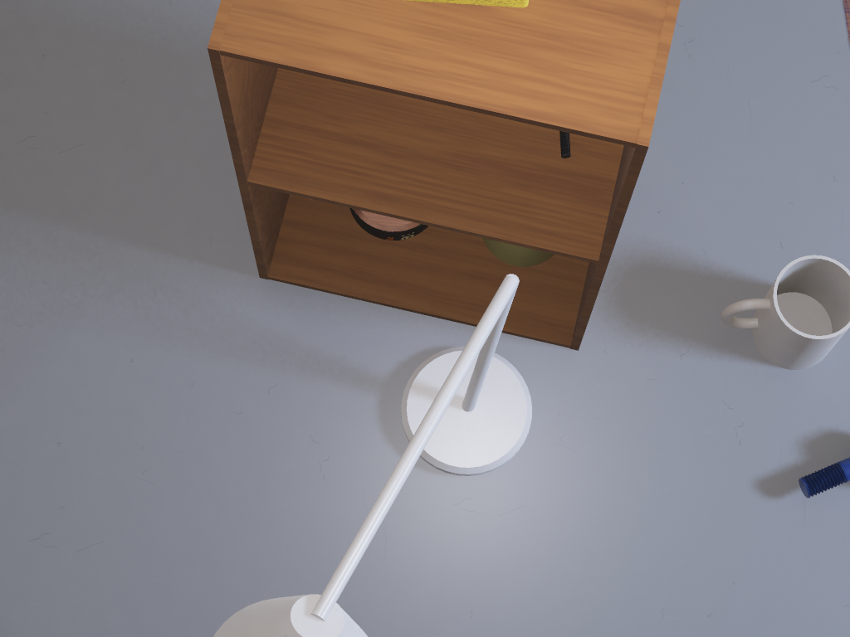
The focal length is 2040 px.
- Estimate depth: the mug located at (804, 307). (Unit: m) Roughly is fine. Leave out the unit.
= 1.9
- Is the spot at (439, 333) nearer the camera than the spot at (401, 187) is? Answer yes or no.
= no
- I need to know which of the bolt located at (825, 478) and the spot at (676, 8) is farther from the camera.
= bolt located at (825, 478)
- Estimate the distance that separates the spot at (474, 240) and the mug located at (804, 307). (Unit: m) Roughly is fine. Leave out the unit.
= 0.3
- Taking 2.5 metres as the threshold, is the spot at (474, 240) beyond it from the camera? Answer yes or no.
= no
